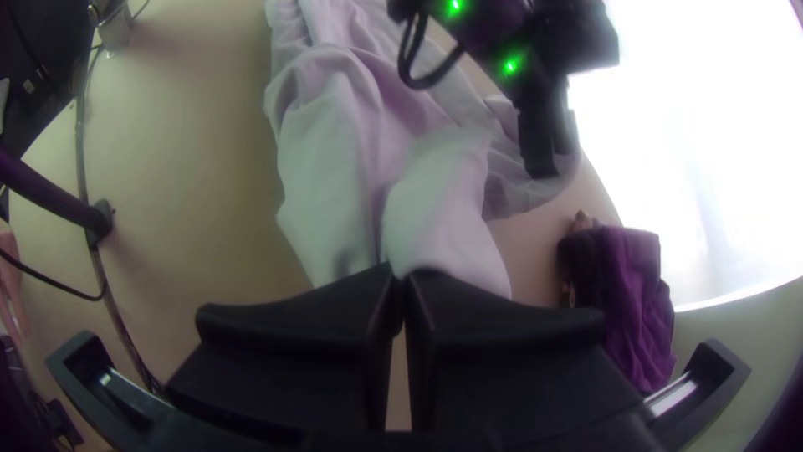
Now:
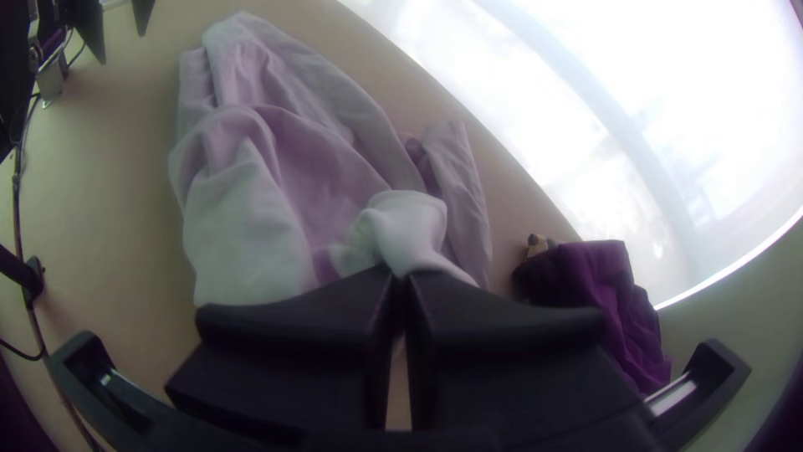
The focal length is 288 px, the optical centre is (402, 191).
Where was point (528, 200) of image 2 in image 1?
[581, 178]
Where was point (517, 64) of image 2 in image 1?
hidden
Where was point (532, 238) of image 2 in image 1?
[580, 214]
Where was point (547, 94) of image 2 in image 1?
[612, 79]
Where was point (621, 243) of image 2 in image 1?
[656, 236]
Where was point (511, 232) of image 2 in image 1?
[563, 205]
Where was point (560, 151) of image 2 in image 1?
[616, 136]
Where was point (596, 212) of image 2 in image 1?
[641, 202]
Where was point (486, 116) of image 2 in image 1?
hidden
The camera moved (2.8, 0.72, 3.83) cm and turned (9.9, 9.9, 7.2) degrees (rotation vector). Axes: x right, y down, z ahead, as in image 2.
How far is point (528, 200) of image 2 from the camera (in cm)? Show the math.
Match in image 1: (581, 178)
Lens distortion: too large to triangulate
Depth ≈ 46.5 cm
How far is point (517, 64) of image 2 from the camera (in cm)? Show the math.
Match in image 1: hidden, so can't triangulate
Depth ≈ 60.1 cm
